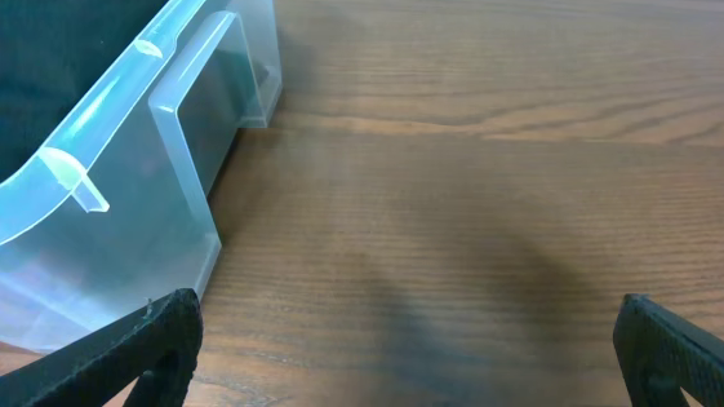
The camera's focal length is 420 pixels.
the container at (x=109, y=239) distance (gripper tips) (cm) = 12.7
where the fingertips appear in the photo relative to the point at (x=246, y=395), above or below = above
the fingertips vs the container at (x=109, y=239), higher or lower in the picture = lower
